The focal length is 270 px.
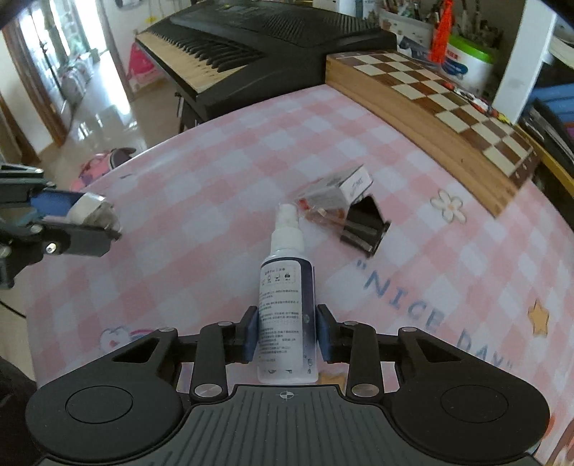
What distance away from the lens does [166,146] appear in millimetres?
265

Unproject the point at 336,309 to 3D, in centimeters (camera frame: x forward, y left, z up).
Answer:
(17.3, -3.2, -4.1)

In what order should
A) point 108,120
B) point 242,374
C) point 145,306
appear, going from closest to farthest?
point 242,374, point 145,306, point 108,120

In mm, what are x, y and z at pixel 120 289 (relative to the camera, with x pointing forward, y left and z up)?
(180, 133, -33)

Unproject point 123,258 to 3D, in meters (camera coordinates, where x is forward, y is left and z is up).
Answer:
(0.194, 0.138, -0.009)

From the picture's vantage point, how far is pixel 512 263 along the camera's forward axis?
0.18 m

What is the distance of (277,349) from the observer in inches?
4.57

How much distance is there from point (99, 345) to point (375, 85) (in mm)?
373

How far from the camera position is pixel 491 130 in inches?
8.43

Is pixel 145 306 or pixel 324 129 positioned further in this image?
pixel 324 129

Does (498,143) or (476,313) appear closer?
(476,313)

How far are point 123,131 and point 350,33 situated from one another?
1749 millimetres

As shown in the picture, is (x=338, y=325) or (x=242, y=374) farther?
(x=242, y=374)

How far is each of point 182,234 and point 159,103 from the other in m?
2.00

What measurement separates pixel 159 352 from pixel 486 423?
8.6 centimetres

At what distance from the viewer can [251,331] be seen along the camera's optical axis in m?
0.11

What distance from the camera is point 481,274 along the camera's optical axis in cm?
18.1

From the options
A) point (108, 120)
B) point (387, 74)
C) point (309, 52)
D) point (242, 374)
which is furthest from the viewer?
point (108, 120)

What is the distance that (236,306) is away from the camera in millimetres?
175

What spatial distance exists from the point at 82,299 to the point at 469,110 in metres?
0.44

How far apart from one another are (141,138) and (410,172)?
1.67 m

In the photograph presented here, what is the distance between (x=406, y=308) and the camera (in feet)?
0.56

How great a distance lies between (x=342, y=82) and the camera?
0.983 ft
